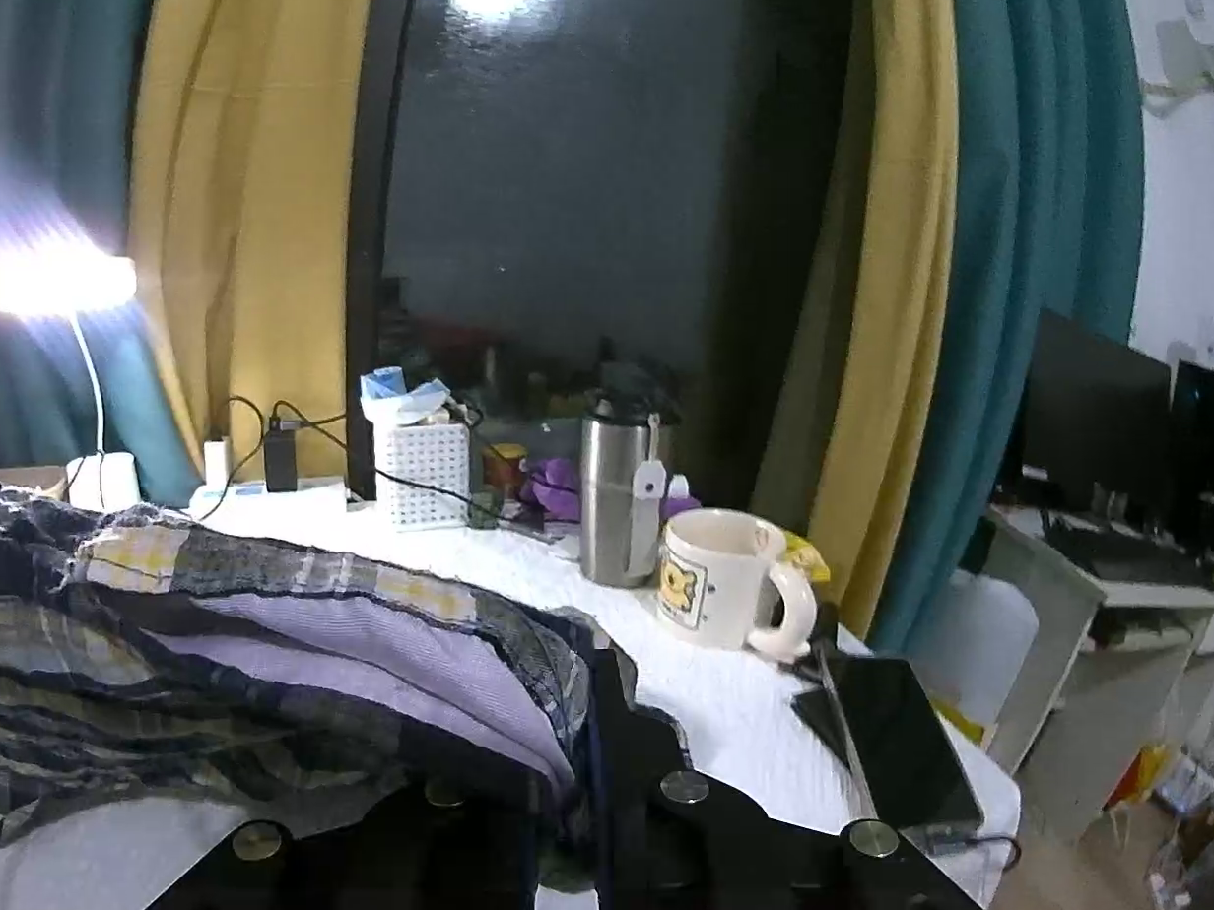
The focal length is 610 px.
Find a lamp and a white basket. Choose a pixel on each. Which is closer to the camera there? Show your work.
Lamp: pixel (82, 270), depth ≈ 39.8 cm
White basket: pixel (427, 452), depth ≈ 60.8 cm
Depths: 39.8 < 60.8
Closer: lamp
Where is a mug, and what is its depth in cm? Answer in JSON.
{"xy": [716, 554], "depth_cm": 42.8}
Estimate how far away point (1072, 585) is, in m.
0.701
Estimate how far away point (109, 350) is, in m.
0.497
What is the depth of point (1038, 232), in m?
0.631
